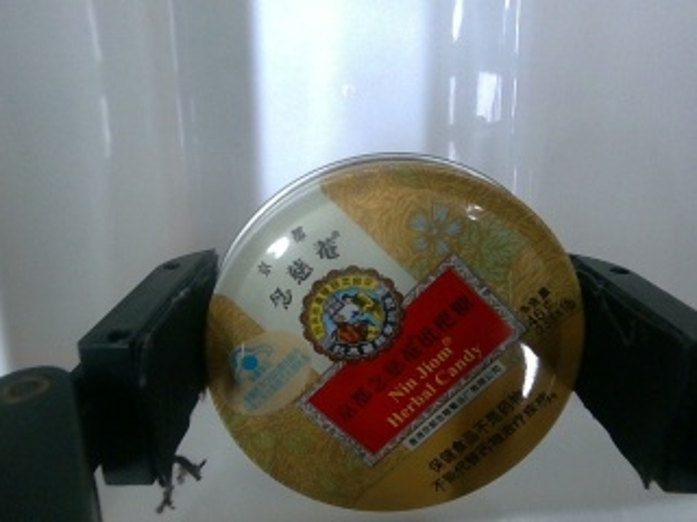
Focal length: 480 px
**Need depth of the red label near [414, 377] from the camera.
(A) 8.3 cm (B) 16.9 cm**
A

**I'm trying to tell which is farther from the camera, point [484, 88] or point [506, 331].
(A) point [506, 331] (B) point [484, 88]**
B

**Is point [203, 190] further back in the scene than point [563, 305]?
(A) No (B) Yes**
B

**Let me know the depth of point [371, 131].
(A) 10.7 cm (B) 21.6 cm (C) 5.4 cm (D) 43.3 cm**
B

**How much distance separates the camera from point [554, 333]?
(A) 2.8 cm (B) 4.9 cm (C) 8.4 cm**
C

**How far off is point [380, 31] from whoever took this picture?
(A) 11.3 cm (B) 20.6 cm**
B

